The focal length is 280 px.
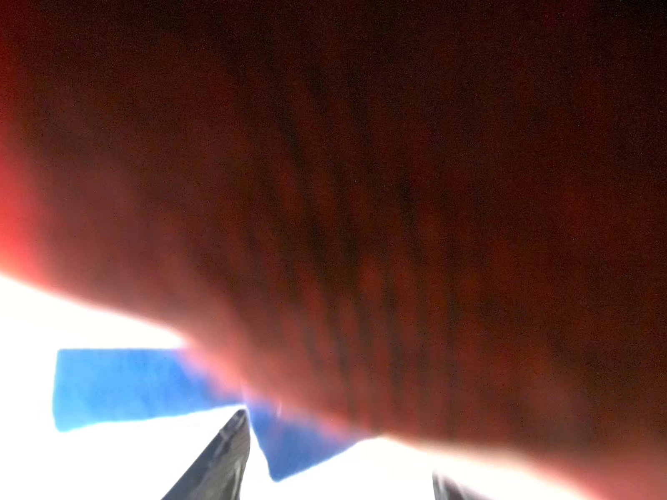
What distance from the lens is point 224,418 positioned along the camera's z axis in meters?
0.102

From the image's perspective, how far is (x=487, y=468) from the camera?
43 mm

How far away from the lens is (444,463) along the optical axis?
4.5 centimetres

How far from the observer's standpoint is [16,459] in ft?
0.312
